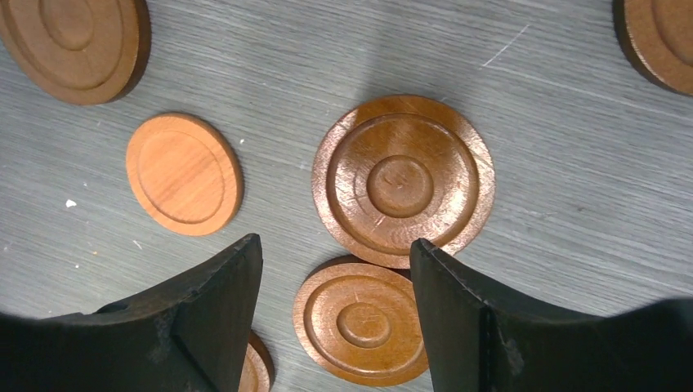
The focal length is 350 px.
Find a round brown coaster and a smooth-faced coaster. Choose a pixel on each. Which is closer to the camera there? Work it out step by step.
Round brown coaster: pixel (405, 177), depth ≈ 21.2 cm
Smooth-faced coaster: pixel (181, 162), depth ≈ 24.5 cm
Depths: 21.2 < 24.5
Closer to the camera: round brown coaster
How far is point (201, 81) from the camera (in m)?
0.228
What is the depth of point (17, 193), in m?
0.298
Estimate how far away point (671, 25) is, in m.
0.160
